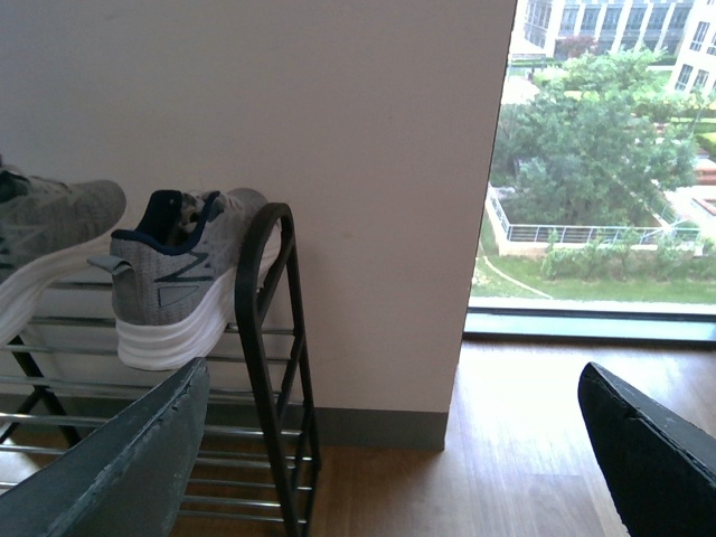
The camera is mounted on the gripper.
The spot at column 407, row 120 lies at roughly 51 cm from the camera.
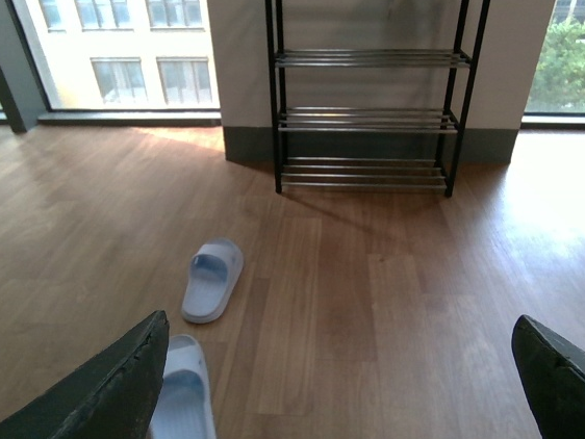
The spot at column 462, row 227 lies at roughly 106 cm from the camera.
